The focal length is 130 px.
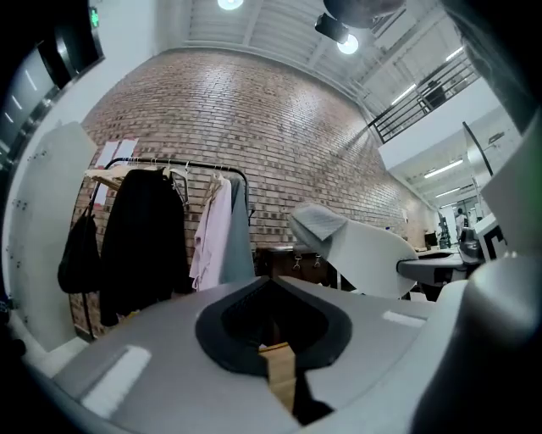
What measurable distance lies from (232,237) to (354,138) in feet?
8.874

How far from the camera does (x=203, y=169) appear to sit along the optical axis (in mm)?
886

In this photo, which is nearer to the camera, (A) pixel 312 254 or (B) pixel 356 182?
(A) pixel 312 254

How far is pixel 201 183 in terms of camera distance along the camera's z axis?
2.811 feet

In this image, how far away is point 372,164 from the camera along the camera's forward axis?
6.284 feet

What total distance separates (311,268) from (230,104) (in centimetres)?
172.1

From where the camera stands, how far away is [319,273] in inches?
21.68

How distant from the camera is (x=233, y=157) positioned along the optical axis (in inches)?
39.43

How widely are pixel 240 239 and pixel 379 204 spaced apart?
222.8 centimetres

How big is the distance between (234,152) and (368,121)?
435.6 cm

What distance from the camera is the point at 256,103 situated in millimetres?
1271

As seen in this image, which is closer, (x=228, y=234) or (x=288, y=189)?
(x=228, y=234)

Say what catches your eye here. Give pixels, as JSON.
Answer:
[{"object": "slipper", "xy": [365, 255]}]

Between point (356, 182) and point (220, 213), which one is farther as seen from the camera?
point (356, 182)

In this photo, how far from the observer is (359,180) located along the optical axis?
158.8 centimetres

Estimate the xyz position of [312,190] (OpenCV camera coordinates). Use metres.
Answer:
(0.402, -0.245, 1.207)

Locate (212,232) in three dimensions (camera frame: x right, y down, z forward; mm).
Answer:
(-216, 64, 444)

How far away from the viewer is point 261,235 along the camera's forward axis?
934mm
